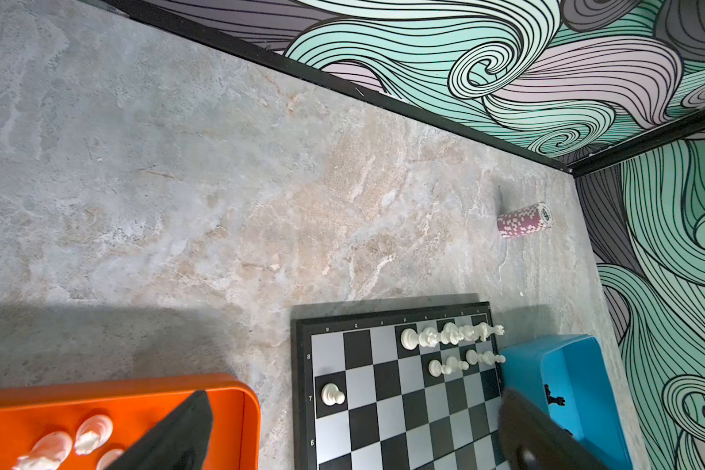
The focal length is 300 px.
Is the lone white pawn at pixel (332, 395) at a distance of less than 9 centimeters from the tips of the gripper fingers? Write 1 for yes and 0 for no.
0
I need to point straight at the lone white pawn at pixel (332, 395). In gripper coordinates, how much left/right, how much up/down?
1.7 centimeters left / 14.7 centimeters down
